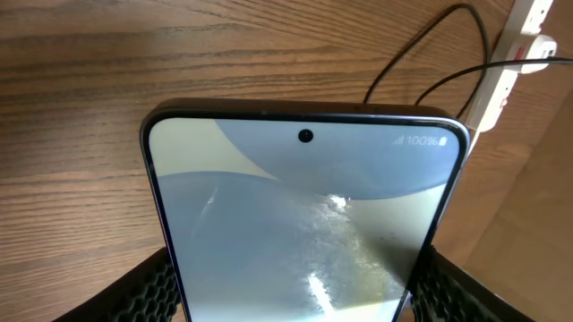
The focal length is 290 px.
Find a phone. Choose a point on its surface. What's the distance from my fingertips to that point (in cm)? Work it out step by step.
Where the fingertips would meet: at (284, 264), depth ≈ 9.5 cm
Phone: at (301, 195), depth ≈ 7.0 cm
Ahead = object depth - fingertip depth = 7.0 - 9.5 = -2.5 cm
Right of the fingertips ≈ 0.4 cm
Down from the fingertips ≈ -2.6 cm
Distance = √(ahead² + right² + down²) = √((-2.5)² + 0.4² + (-2.6)²) = 3.6 cm
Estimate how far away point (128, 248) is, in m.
0.256
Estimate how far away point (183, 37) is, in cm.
20.4
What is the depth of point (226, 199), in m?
0.071
